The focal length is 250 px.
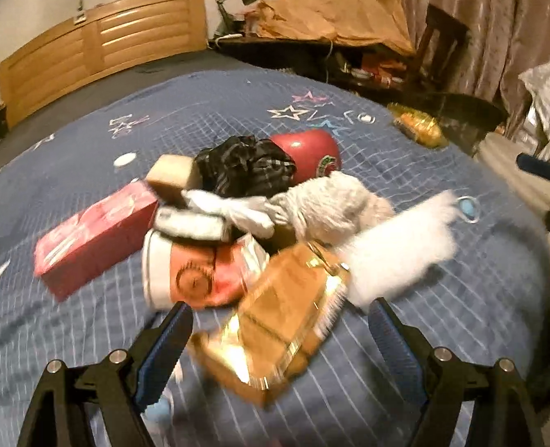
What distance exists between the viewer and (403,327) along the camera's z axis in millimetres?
80

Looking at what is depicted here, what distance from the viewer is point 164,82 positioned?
66.3cm

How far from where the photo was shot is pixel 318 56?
46.11 inches

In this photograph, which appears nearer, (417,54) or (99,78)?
(417,54)

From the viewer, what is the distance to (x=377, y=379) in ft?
0.394

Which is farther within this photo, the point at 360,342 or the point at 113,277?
the point at 113,277

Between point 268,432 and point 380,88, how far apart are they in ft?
4.083

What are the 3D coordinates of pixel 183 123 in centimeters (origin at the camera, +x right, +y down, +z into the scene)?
(-16.4, -18.1, 40.7)

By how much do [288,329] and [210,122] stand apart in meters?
0.381

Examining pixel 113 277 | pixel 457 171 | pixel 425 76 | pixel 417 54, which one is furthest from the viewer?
pixel 425 76

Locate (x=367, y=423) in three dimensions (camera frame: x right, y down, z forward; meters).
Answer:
(0.051, 0.111, 0.100)

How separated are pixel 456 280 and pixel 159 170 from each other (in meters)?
0.275

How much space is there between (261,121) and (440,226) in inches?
12.53

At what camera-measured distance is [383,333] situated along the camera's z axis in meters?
0.088

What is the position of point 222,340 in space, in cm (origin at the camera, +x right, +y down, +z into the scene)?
(-2.6, 5.7, 11.1)

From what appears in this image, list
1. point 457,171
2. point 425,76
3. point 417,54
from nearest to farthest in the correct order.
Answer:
point 457,171
point 417,54
point 425,76

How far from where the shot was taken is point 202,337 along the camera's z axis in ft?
0.371

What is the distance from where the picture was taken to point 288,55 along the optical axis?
1.159 m

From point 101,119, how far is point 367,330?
747mm

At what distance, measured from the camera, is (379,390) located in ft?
0.376

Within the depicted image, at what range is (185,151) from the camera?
33.0 centimetres

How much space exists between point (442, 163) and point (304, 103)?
28.1 cm

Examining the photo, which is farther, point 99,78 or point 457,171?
point 99,78
